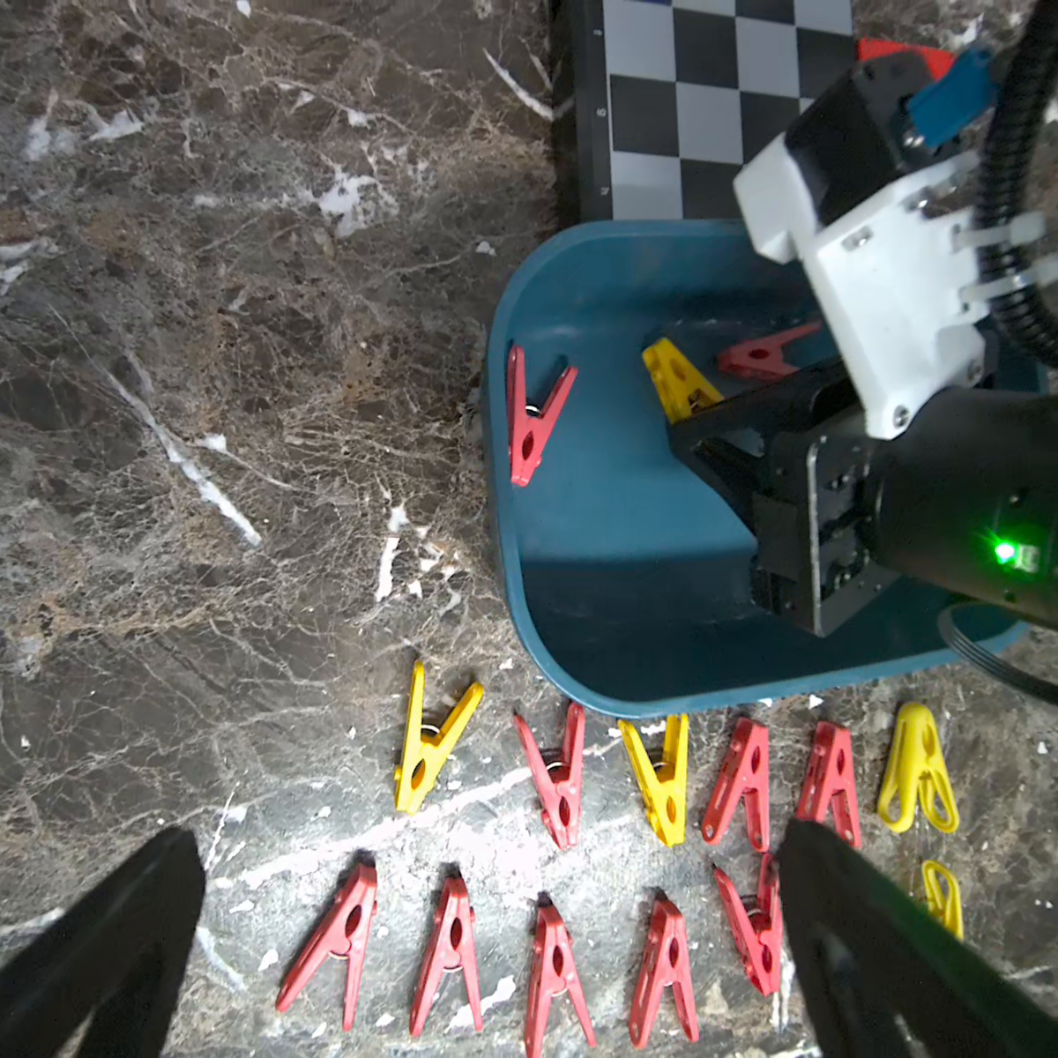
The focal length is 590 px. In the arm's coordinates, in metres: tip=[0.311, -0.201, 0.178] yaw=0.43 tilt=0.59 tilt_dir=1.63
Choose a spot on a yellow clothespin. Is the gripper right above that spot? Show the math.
Yellow clothespin: pixel (422, 751)
Going straight down, the gripper lands at: (391, 671)
Error right in the image ≈ 0.012 m
Error up in the image ≈ -0.029 m
Image right, in the arm's axes = (cos(yaw), sin(yaw)) = (cos(0.43), sin(0.43)) = (0.909, 0.417)
Image up, in the arm's axes = (-sin(yaw), cos(yaw)) = (-0.417, 0.909)
Move = error right · image right + error up · image up = 0.012 · (0.909, 0.417) + (-0.029) · (-0.417, 0.909) = (0.023, -0.021) m
New position = tip + move = (0.311, -0.201) + (0.023, -0.021) = (0.334, -0.222) m
Distance to move = √(0.023² + (-0.021)²) = 0.031 m
Lined up (within 0.02 m)? 0.031 ≥ 0.02, so no
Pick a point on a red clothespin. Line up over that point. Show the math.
Red clothespin: pixel (340, 938)
Going straight down, the gripper lands at: (391, 671)
Error right in the image ≈ -0.019 m
Error up in the image ≈ -0.095 m
Image right, in the arm's axes = (cos(yaw), sin(yaw)) = (cos(0.43), sin(0.43)) = (0.909, 0.417)
Image up, in the arm's axes = (-sin(yaw), cos(yaw)) = (-0.417, 0.909)
Move = error right · image right + error up · image up = -0.019 · (0.909, 0.417) + (-0.095) · (-0.417, 0.909) = (0.022, -0.094) m
New position = tip + move = (0.311, -0.201) + (0.022, -0.094) = (0.333, -0.295) m
Distance to move = √(0.022² + (-0.094)²) = 0.097 m
Lined up to begin with (within 0.02 m)? 0.097 ≥ 0.02, so no
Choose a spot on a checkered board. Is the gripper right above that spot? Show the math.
Checkered board: pixel (699, 78)
Going straight down, the gripper lands at: (391, 671)
Error right in the image ≈ 0.131 m
Error up in the image ≈ 0.244 m
Image right, in the arm's axes = (cos(yaw), sin(yaw)) = (cos(0.43), sin(0.43)) = (0.909, 0.417)
Image up, in the arm's axes = (-sin(yaw), cos(yaw)) = (-0.417, 0.909)
Move = error right · image right + error up · image up = 0.131 · (0.909, 0.417) + 0.244 · (-0.417, 0.909) = (0.017, 0.276) m
New position = tip + move = (0.311, -0.201) + (0.017, 0.276) = (0.328, 0.075) m
Distance to move = √(0.017² + 0.276²) = 0.277 m
Lined up (within 0.02 m)? 0.277 ≥ 0.02, so no
